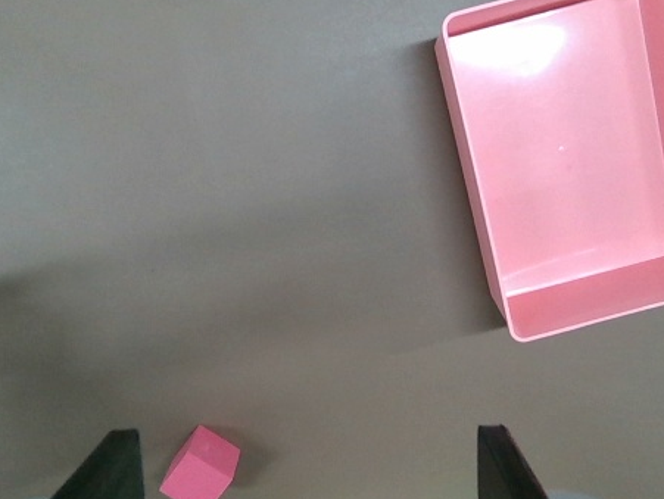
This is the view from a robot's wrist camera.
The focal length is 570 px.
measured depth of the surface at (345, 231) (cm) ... 64
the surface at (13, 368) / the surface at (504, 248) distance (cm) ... 59
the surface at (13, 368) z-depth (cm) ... 69
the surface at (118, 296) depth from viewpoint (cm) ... 66
